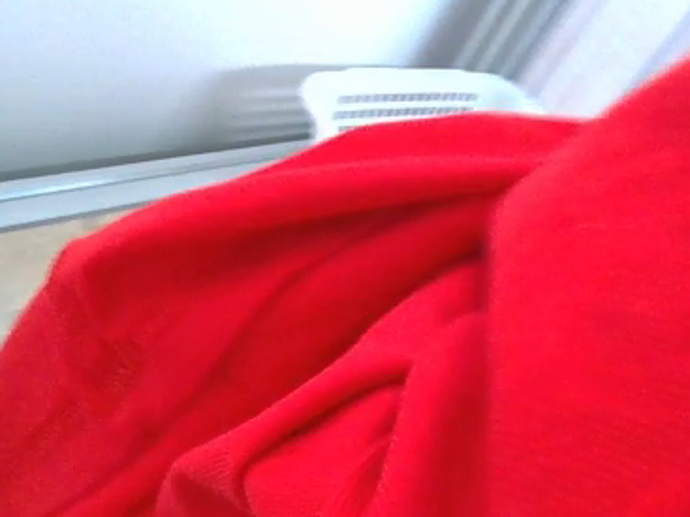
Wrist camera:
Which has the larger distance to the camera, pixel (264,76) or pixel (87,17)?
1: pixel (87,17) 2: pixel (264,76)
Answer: 2
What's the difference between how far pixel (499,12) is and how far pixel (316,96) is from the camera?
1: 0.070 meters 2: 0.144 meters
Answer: 2
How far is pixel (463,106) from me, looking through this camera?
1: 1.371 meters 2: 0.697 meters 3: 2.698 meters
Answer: 2
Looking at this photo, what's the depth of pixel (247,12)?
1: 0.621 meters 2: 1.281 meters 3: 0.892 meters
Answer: 1
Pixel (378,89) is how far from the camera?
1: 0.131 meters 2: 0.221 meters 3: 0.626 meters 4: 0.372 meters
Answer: 3
